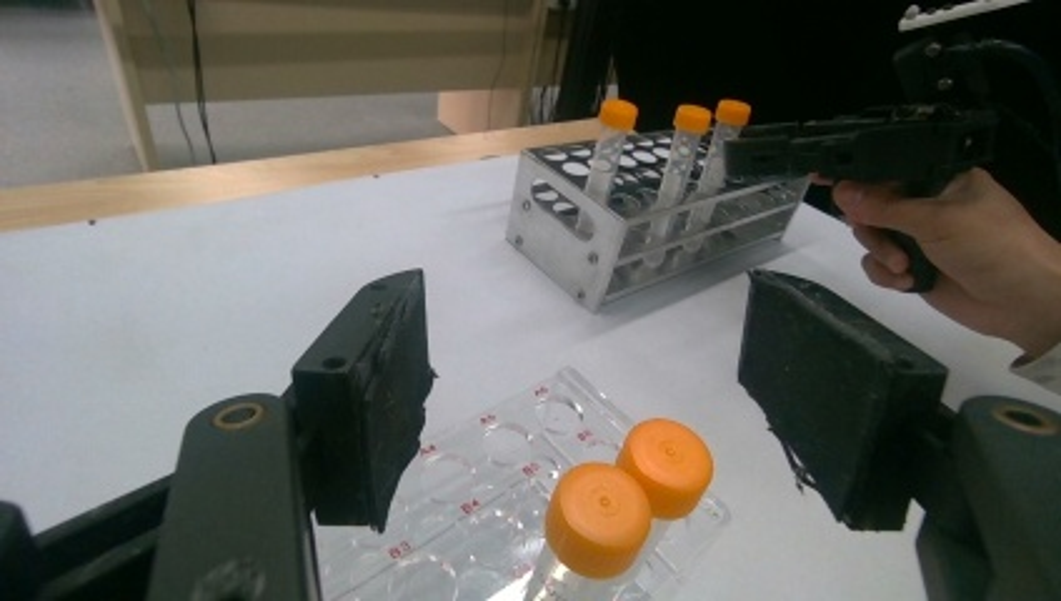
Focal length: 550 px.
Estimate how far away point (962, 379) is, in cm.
37.3
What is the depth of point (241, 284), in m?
0.33
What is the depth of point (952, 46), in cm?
28.1
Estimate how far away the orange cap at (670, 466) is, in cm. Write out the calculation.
Actual size ≈ 2.1 cm
Endpoints: (638, 424), (697, 502)
Apparent size = sqrt((697 - 638)^2 + (502 - 424)^2) = 98 px
Depth = focal length * actual size / apparent size = 550 * 2.1 / 98 = 11.8 cm
